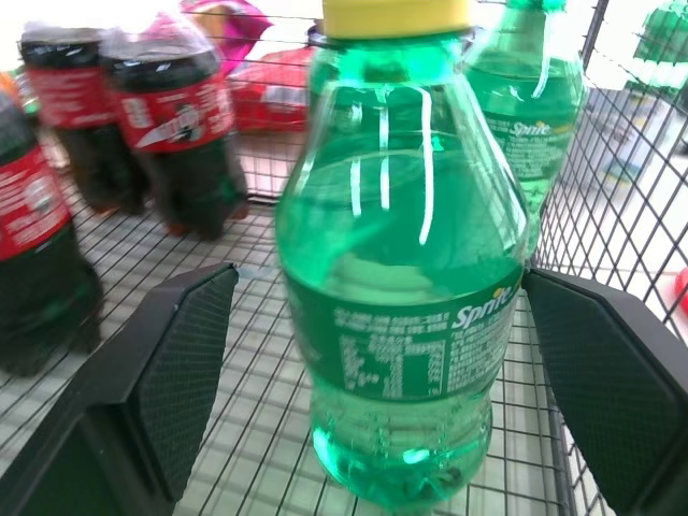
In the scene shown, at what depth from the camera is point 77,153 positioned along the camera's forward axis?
10.54 inches

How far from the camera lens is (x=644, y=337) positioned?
0.214ft

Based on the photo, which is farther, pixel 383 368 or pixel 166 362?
pixel 383 368

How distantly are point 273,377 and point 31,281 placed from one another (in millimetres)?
114

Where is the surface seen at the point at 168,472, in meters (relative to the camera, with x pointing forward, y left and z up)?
(0.063, 0.026, -0.033)

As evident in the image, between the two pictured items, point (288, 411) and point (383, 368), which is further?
point (288, 411)

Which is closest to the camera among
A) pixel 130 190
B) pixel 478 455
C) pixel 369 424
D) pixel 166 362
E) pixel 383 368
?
pixel 166 362

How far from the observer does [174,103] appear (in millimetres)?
226

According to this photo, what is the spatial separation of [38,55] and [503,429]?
0.309m

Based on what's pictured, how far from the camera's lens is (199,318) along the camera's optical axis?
7.7 cm

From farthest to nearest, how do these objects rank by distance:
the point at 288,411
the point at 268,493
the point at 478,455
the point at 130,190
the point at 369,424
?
the point at 130,190 → the point at 288,411 → the point at 268,493 → the point at 478,455 → the point at 369,424

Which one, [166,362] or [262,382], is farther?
[262,382]

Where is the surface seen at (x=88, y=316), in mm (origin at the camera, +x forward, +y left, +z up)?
(206, 123, -30)

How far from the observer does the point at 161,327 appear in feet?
0.218

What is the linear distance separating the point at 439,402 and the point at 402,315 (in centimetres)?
3.3

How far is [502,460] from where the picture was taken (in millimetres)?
176

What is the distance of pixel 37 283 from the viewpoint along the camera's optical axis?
180 mm

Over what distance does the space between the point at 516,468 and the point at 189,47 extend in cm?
25.6

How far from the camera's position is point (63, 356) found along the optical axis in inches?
8.11

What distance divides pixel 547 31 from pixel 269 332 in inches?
7.39

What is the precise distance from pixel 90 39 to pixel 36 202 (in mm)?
129

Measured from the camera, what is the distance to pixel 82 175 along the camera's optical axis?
0.277 m

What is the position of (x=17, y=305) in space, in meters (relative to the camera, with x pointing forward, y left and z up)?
(0.179, 0.138, -0.021)
